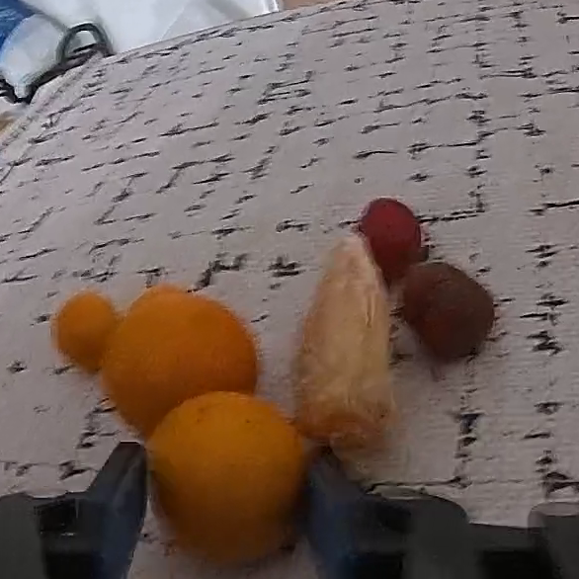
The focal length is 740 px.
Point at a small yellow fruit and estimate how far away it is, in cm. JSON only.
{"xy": [84, 325], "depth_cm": 23.1}
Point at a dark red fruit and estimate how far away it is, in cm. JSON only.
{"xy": [396, 241], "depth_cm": 20.9}
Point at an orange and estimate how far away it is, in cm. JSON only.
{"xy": [226, 459], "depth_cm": 13.1}
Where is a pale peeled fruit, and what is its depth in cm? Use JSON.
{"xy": [342, 362], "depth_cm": 16.2}
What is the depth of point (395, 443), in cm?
17.3
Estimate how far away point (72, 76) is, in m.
0.537
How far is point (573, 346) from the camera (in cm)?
17.5
